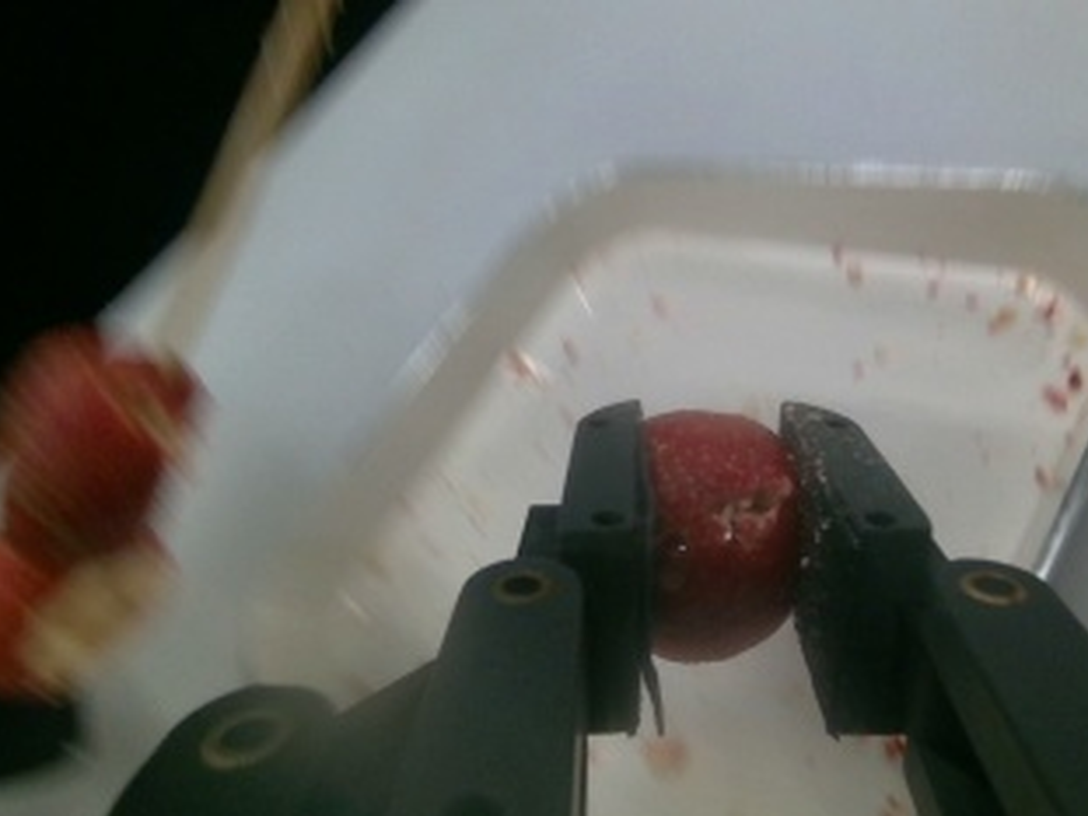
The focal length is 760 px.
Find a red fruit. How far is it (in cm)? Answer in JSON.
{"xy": [722, 478], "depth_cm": 8.7}
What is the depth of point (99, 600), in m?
0.10
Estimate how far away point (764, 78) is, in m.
0.22
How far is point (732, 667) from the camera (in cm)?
12.3
